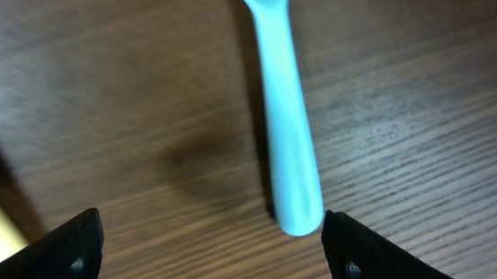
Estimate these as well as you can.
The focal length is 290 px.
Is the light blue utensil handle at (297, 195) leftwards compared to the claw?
no
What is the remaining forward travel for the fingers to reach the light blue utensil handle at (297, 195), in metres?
roughly 0.03 m
